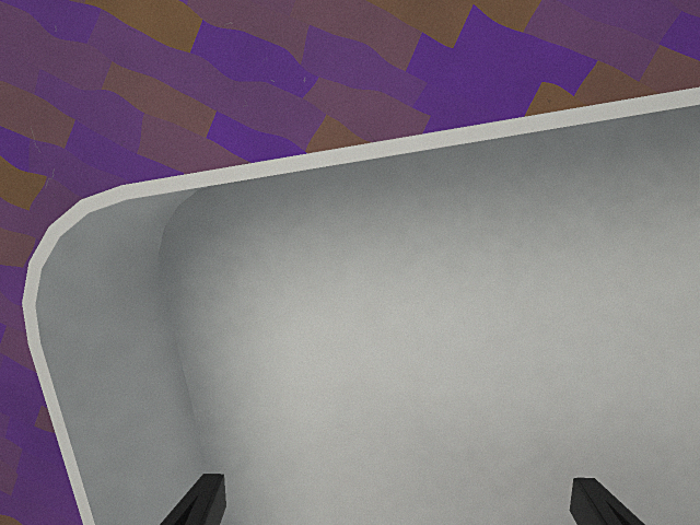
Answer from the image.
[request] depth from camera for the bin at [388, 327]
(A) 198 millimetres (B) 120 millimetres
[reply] (A)
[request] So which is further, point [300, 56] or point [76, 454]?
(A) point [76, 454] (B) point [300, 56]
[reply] (B)
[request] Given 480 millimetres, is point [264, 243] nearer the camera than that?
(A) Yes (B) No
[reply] (A)
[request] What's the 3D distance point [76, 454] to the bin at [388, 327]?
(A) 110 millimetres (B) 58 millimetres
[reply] (A)
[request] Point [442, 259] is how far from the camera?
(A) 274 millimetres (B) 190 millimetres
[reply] (B)
